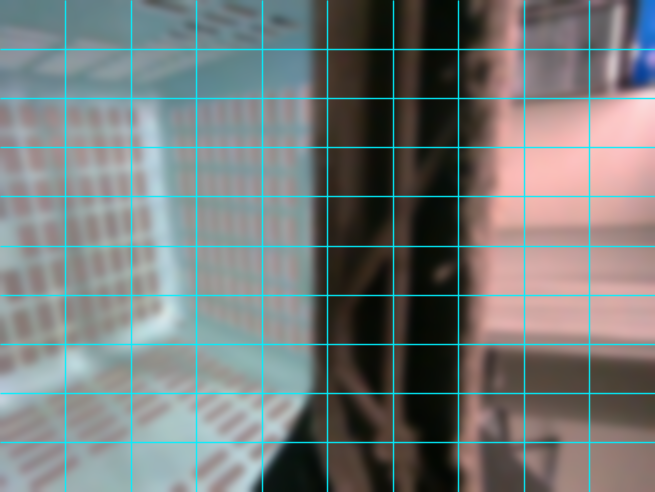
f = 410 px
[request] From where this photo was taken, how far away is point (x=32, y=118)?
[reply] 25.8cm
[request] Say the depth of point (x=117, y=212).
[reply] 31.5cm
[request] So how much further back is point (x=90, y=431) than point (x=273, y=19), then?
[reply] 5.8cm
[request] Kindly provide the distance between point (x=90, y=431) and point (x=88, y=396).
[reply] 3.3cm
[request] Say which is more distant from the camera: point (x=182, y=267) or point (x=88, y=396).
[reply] Point (x=182, y=267)
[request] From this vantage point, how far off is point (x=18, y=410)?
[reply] 27.6cm
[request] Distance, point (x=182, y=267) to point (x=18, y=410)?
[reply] 14.9cm
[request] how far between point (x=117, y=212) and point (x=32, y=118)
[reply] 8.3cm
